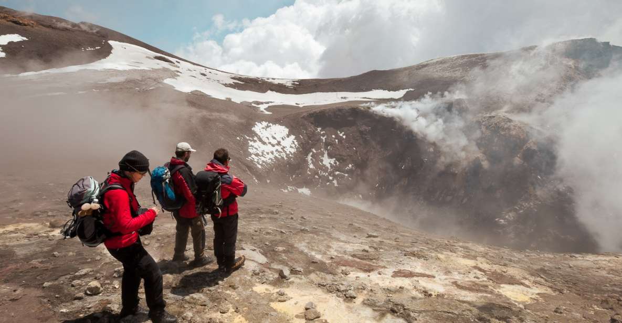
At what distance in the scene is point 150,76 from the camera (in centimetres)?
3353

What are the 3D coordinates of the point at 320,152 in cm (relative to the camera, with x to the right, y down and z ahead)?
(87, -84, 2911)

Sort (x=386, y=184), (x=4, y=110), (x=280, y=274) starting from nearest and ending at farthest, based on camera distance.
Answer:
1. (x=280, y=274)
2. (x=4, y=110)
3. (x=386, y=184)

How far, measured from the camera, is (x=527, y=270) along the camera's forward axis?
748 centimetres

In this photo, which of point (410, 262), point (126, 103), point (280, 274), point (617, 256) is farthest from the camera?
point (126, 103)

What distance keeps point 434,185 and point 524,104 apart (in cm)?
1255

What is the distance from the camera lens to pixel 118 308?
443 cm

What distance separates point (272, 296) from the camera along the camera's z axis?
521 cm

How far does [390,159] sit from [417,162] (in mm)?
2475

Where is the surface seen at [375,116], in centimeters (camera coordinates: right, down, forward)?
(661, -465, 3244)

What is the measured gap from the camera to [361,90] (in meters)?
48.4

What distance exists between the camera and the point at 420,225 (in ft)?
84.3

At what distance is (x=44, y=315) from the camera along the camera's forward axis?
4.15 m

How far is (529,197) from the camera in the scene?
2462 cm

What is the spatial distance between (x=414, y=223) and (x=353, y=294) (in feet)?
72.4

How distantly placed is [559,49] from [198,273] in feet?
152

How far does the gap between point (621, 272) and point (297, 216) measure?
902cm

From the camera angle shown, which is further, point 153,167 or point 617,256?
point 153,167

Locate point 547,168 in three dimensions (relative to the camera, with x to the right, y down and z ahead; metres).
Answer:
(18.56, 0.56, 24.83)

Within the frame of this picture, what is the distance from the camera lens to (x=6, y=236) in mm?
6871

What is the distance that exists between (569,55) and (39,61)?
2246 inches

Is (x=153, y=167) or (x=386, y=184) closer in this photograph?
(x=153, y=167)

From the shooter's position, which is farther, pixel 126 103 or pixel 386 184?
pixel 386 184
